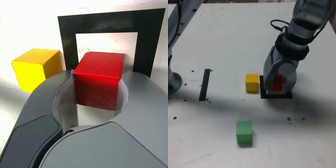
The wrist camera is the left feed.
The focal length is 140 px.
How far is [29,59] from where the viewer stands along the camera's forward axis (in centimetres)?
14.3

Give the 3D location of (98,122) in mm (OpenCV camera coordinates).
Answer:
(23, 60, 215)

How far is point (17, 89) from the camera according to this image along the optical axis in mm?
229

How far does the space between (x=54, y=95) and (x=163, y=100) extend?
63mm

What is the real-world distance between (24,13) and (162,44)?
0.147m

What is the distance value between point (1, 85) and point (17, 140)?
0.698 feet

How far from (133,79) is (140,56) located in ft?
0.179

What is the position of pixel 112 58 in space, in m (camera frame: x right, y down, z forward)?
(0.026, -0.024, 0.130)

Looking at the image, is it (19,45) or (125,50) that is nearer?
(125,50)

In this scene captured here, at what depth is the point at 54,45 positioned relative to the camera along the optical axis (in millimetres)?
161

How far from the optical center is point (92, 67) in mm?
118

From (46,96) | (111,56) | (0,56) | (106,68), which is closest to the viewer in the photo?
(46,96)

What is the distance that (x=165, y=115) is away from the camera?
0.069 metres

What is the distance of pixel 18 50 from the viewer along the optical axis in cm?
18.1

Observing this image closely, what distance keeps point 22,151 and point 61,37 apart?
0.126 meters

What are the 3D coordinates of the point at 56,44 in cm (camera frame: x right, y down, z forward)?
(-3.3, -4.7, 16.0)

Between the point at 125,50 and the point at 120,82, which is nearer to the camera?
the point at 120,82

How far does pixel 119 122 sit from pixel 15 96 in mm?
227

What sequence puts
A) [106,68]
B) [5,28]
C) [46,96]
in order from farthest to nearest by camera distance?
[5,28] > [106,68] > [46,96]

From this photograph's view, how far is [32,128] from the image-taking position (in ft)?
0.223

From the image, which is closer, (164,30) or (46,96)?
(46,96)

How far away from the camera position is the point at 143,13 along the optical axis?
12.0 centimetres

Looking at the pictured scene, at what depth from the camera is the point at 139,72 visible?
5.92 inches
